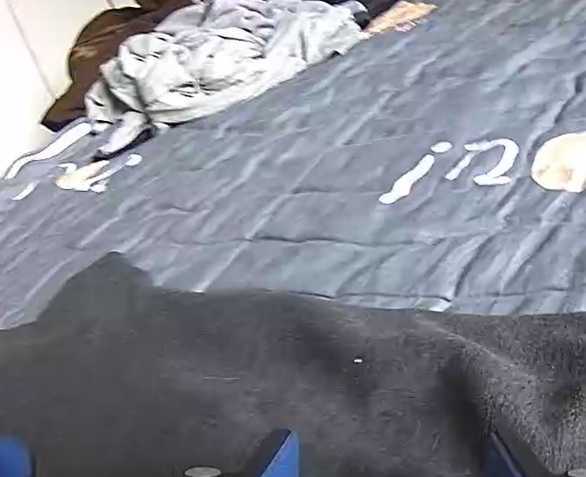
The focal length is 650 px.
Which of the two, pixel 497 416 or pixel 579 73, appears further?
pixel 579 73

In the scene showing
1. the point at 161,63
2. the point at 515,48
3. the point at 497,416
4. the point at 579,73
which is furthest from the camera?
the point at 161,63

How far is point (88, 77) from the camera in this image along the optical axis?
136.5 centimetres

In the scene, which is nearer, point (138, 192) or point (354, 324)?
point (354, 324)

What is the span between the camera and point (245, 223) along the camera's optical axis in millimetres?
453

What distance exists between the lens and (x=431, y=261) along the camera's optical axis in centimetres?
32.7

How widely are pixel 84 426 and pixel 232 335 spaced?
0.278 feet

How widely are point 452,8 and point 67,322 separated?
0.620 meters

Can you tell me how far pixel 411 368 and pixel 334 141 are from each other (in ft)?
1.013

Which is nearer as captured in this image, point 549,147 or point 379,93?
point 549,147

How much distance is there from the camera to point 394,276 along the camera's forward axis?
329 mm

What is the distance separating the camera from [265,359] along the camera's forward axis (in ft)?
0.883

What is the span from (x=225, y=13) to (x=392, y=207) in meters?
0.529

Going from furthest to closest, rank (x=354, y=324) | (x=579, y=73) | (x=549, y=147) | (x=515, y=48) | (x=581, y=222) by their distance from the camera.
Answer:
(x=515, y=48)
(x=579, y=73)
(x=549, y=147)
(x=581, y=222)
(x=354, y=324)

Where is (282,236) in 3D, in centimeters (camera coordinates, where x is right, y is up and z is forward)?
(-0.6, 0.1, 41.6)

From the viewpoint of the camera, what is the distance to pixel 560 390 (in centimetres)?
18.8

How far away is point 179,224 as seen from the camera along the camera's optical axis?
0.490 metres

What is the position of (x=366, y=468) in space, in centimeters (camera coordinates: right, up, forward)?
(2.2, -7.3, 20.0)

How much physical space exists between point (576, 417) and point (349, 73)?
522 millimetres

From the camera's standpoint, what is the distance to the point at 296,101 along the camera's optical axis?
63.2cm

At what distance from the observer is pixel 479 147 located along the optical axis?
16.17 inches

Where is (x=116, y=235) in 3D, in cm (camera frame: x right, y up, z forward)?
(-14.6, 0.4, 52.9)

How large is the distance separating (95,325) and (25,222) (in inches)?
15.28
